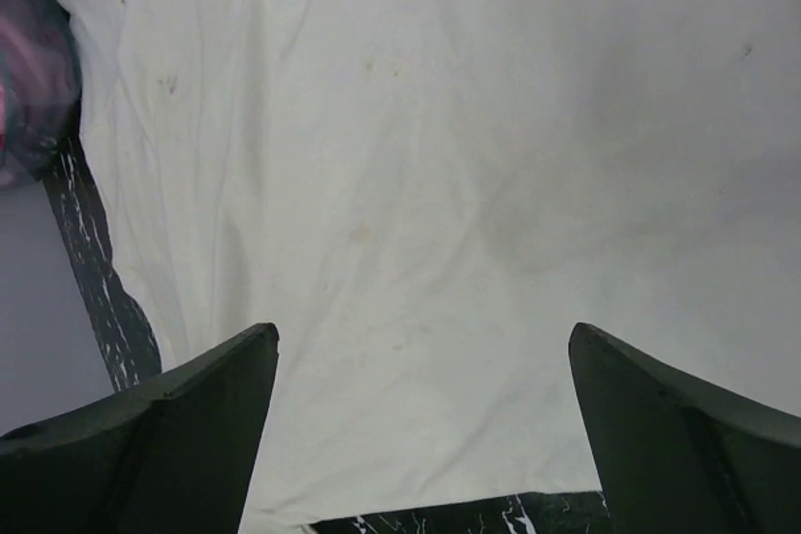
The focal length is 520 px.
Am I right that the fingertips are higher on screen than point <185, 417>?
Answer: Yes.
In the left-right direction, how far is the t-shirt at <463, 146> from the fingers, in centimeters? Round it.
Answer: Probably 2 cm right.
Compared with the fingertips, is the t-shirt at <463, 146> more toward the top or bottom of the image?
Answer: The t-shirt at <463, 146> is nearer the top of the image than the fingertips.
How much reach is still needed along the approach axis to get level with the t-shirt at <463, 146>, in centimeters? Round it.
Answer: The t-shirt at <463, 146> is 12 cm ahead.
